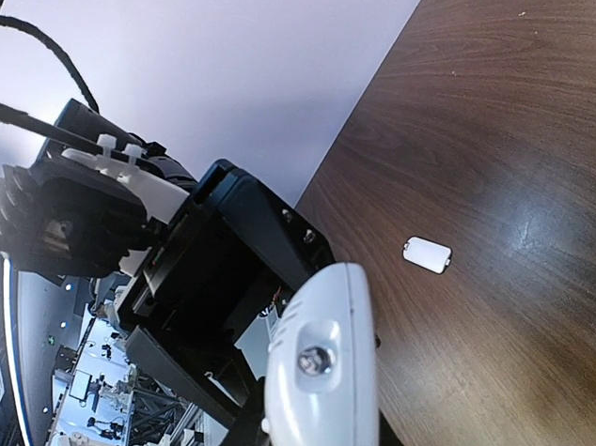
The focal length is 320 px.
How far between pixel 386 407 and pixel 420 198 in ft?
0.796

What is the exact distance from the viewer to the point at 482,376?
0.681ft

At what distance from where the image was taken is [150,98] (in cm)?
63.3

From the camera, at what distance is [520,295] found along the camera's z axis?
20.9 cm

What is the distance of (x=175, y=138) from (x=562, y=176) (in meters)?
0.715

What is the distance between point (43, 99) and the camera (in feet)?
1.854

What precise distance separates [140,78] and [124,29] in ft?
0.418

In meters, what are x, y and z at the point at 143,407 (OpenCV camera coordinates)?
(-1.684, 2.006, 2.781)

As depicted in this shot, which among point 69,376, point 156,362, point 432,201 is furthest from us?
point 69,376

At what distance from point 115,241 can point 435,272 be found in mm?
291

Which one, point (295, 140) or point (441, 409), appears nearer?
point (441, 409)

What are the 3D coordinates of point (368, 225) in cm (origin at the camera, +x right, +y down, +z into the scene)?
(10.0, 0.4, 44.7)

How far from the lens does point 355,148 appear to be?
58.1 centimetres

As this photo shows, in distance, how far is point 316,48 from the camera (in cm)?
64.8

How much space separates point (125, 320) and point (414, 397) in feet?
0.839

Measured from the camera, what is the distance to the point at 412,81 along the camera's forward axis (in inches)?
19.22

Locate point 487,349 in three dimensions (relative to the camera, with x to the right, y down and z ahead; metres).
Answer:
(0.154, 0.104, 0.215)

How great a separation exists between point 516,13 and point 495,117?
0.187 meters

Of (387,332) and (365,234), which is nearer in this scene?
(387,332)

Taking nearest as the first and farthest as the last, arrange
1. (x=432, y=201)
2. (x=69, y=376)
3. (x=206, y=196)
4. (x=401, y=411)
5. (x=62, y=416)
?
(x=206, y=196) → (x=401, y=411) → (x=432, y=201) → (x=62, y=416) → (x=69, y=376)

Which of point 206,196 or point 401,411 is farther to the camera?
point 401,411

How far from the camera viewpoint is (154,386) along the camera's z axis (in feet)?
9.671

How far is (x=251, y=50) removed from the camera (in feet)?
2.065
